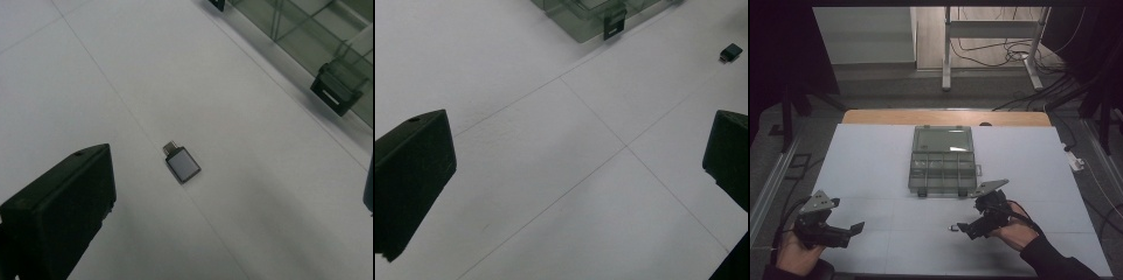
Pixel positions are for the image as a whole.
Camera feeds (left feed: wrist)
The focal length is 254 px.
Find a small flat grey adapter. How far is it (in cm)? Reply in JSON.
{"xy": [182, 163], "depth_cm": 15.4}
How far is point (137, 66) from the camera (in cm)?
18.9
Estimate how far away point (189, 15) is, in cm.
20.2
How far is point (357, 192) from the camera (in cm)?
14.6
